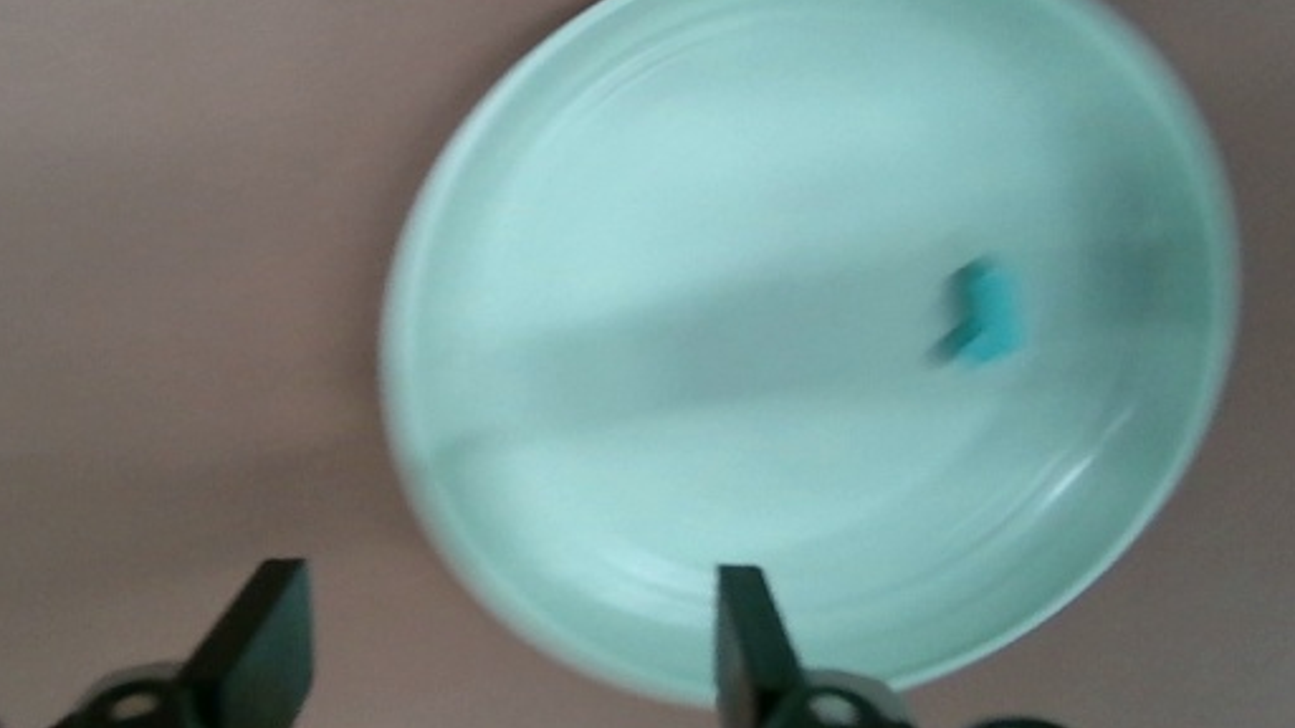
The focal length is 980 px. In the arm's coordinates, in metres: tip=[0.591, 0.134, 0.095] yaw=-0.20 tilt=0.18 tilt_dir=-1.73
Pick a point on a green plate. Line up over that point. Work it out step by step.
Green plate: at (527, 398)
Where the gripper would land: (534, 381)
Error right in the picture ≈ -0.001 m
Error up in the picture ≈ -0.004 m
Picture right, in the arm's axes = (cos(yaw), sin(yaw)) = (cos(-0.20), sin(-0.20)) = (0.980, -0.199)
Picture up, in the arm's axes = (-sin(yaw), cos(yaw)) = (0.199, 0.980)
Move = error right · picture right + error up · picture up = -0.001 · (0.980, -0.199) + (-0.004) · (0.199, 0.980) = (-0.002, -0.004) m
New position = tip + move = (0.591, 0.134) + (-0.002, -0.004) = (0.589, 0.130) m
Length of the move = √((-0.002)² + (-0.004)²) = 0.004 m
Lined up already (within 0.02 m)? 0.004 < 0.02, so yes
